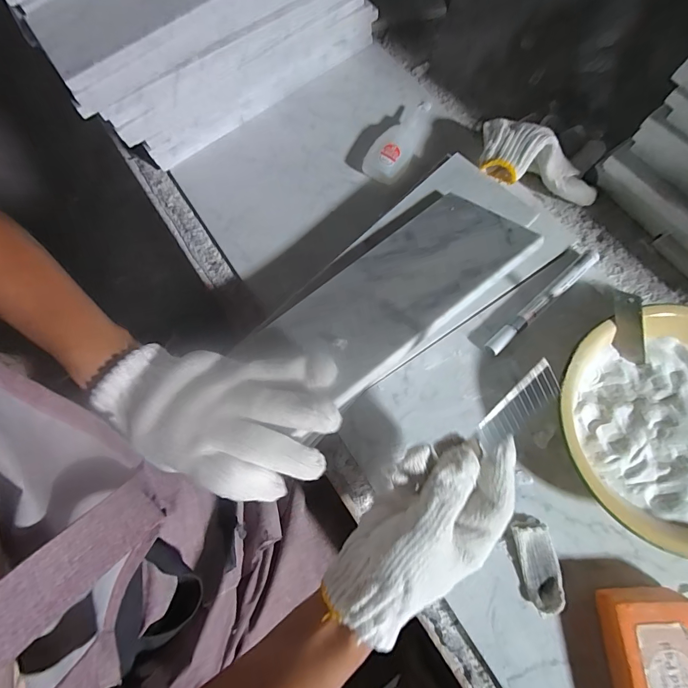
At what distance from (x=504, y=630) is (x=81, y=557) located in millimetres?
305

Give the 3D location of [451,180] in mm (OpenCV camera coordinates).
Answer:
(106, -161, 375)

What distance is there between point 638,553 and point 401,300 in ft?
0.94

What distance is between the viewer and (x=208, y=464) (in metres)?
0.24

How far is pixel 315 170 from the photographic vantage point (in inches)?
16.99

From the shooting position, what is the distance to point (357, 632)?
0.22m

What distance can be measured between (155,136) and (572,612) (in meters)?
0.59

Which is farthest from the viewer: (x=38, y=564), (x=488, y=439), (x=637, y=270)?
(x=637, y=270)

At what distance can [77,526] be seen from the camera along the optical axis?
7.51 inches

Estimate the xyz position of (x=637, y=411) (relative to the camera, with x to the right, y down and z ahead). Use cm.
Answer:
(24.8, 5.7, 32.1)

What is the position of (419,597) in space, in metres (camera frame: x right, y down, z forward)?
(0.046, 0.153, 0.229)

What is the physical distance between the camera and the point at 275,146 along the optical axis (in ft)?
1.46

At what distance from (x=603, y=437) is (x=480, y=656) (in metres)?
0.20

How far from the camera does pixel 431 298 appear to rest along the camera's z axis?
0.29 metres

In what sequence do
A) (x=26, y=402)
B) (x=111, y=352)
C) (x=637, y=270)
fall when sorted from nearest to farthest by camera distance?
(x=26, y=402) < (x=111, y=352) < (x=637, y=270)

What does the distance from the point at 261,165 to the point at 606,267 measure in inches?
15.47

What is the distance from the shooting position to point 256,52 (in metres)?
0.40

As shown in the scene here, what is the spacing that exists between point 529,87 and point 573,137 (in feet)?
0.32

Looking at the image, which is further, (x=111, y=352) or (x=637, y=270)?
(x=637, y=270)

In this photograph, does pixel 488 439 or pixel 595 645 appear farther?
pixel 595 645

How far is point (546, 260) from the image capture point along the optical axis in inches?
15.14

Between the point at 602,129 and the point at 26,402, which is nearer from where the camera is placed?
the point at 26,402

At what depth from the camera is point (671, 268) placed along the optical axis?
0.40m
